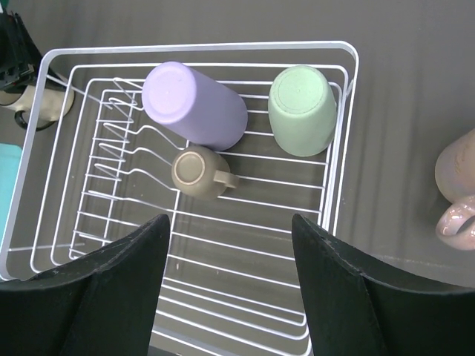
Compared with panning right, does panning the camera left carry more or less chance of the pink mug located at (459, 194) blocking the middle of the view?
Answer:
less
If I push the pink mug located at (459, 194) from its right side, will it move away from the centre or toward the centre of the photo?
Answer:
toward the centre
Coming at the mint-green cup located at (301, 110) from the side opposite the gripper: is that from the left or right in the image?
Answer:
right
